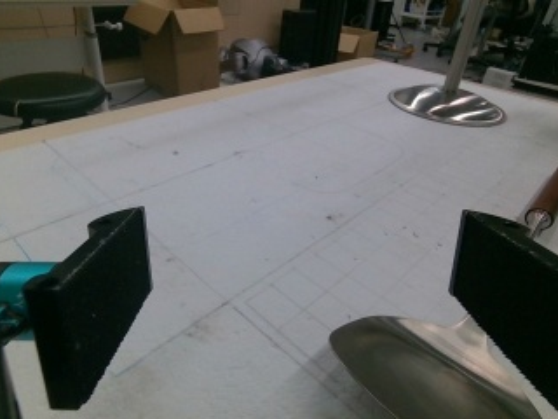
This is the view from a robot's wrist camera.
the stand at x=447, y=105 rearward offset from the spot at x=189, y=271 (feet):
0.9
proximity winner the spot at x=503, y=67 vs the spot at x=372, y=189:
spot at x=372, y=189
the spot at x=258, y=48 distance from the stand at x=447, y=105 (feet):
7.4
